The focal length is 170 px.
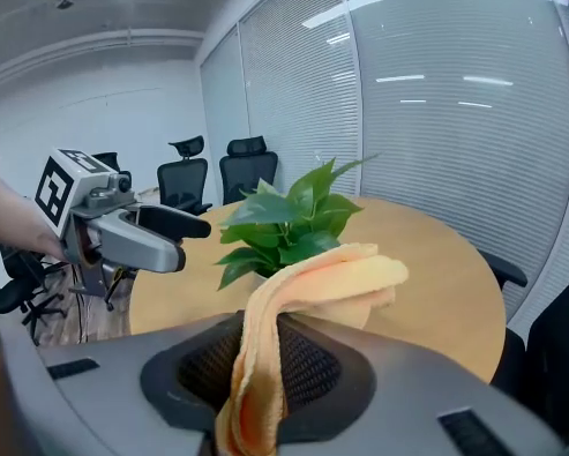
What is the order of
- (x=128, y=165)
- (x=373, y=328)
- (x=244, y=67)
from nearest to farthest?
(x=373, y=328), (x=244, y=67), (x=128, y=165)

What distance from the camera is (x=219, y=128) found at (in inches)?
75.09

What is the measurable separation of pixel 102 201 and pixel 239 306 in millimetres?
248

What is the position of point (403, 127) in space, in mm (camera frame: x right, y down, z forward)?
(595, -482, 715)

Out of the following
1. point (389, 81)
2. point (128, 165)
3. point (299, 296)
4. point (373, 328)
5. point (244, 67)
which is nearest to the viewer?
point (299, 296)

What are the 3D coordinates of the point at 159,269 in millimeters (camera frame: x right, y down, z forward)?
(-96, 33, 113)

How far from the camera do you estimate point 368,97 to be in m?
0.768

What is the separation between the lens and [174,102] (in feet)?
6.000

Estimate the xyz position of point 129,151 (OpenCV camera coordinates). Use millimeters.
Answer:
(-2031, -1028, 1679)

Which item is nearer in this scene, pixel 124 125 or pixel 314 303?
pixel 314 303

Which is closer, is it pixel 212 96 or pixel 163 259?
pixel 163 259

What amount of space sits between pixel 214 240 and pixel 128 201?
31.8 centimetres

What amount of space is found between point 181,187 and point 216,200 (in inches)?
49.91

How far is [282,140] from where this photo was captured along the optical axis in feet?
4.274

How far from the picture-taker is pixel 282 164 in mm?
1396

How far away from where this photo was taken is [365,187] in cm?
97.9

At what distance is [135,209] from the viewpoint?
0.553 feet

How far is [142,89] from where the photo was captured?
150.5cm

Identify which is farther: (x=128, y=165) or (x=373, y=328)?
(x=128, y=165)

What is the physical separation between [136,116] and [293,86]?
2152 mm

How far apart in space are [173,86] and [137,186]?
1537mm

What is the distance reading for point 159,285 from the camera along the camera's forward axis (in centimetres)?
30.2

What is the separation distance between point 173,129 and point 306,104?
199.3 cm
